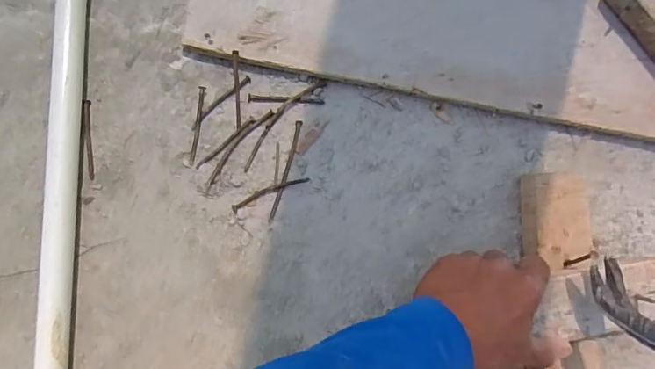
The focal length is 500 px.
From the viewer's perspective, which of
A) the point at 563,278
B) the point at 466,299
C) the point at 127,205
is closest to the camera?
the point at 466,299

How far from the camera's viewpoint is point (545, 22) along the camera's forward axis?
1.678ft

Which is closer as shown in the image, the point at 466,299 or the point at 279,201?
the point at 466,299

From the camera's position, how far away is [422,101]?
506 millimetres

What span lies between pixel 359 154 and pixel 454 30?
15.8 centimetres

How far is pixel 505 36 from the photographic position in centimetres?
50.8

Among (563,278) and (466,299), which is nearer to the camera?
(466,299)

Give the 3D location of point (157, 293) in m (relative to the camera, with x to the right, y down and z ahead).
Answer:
(-0.157, 0.100, 0.460)

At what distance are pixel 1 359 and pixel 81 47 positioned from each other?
0.957ft

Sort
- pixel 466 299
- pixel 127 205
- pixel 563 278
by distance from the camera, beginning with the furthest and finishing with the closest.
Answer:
pixel 127 205, pixel 563 278, pixel 466 299

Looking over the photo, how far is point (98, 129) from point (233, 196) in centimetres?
14.3

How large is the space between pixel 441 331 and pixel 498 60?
0.295m

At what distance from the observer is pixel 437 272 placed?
1.299 ft

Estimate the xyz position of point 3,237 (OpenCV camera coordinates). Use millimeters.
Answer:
(-291, 48, 448)

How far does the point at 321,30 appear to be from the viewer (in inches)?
19.47

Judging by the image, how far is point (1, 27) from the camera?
0.480 m

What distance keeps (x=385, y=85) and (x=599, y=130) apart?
229mm

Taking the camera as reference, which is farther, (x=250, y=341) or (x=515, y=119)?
(x=515, y=119)

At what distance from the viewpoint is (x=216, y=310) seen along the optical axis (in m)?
0.461

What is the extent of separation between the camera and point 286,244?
0.475m

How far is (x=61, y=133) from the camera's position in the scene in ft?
1.464

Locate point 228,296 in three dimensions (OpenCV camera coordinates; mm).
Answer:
(-92, 104, 464)

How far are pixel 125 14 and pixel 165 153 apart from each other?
0.480 ft
